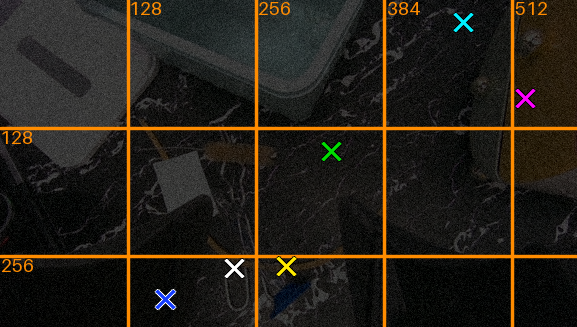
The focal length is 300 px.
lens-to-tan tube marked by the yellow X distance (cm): 35.3
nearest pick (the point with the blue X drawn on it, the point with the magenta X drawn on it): point with the blue X drawn on it
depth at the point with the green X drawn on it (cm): 38.5
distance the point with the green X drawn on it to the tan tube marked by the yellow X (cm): 15.5
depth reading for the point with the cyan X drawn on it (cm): 40.1
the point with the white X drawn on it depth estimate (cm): 36.9
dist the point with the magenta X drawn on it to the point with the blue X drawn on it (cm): 30.2
